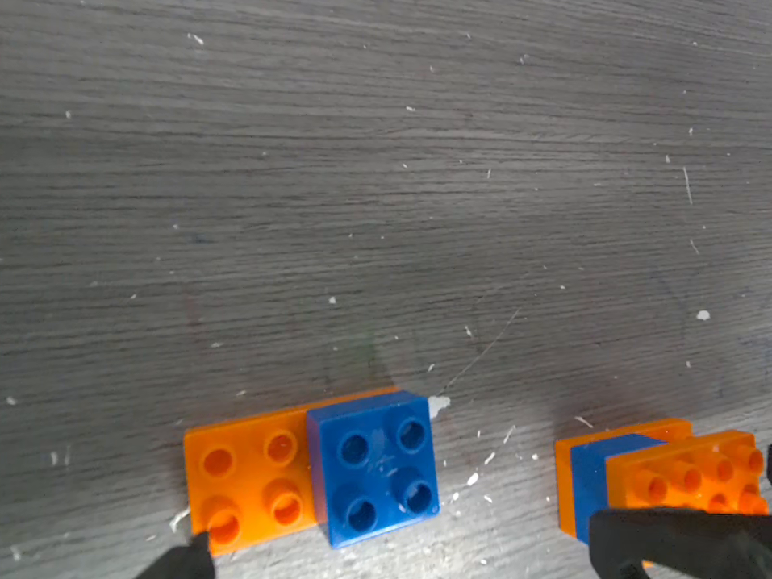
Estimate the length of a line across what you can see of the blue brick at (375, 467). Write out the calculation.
Actual size ≈ 3.3 cm
Opposite edges: (311, 480), (434, 457)
Size in pixels = √((434 - 311)² + (480 - 457)²) = 125 px
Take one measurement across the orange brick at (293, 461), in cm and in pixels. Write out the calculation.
Actual size ≈ 3.2 cm
Opposite edges: (283, 410), (308, 526)
Size in pixels = √((308 - 283)² + (526 - 410)²) = 119 px
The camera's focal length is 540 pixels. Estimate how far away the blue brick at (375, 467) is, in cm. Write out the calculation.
Distance = focal length · actual size / size in pixels = 540 · 3.3 / 125 = 14.3 cm
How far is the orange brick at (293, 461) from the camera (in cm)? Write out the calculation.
Distance = focal length · actual size / size in pixels = 540 · 3.2 / 119 = 14.5 cm
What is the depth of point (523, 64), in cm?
21.4
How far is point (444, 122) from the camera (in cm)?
19.7
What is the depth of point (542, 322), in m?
0.209
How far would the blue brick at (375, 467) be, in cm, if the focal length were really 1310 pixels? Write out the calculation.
Distance = focal length · actual size / size in pixels = 1310 · 3.3 / 125 = 34.6 cm
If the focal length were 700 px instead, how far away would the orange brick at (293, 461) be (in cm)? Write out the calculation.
Distance = focal length · actual size / size in pixels = 700 · 3.2 / 119 = 18.8 cm
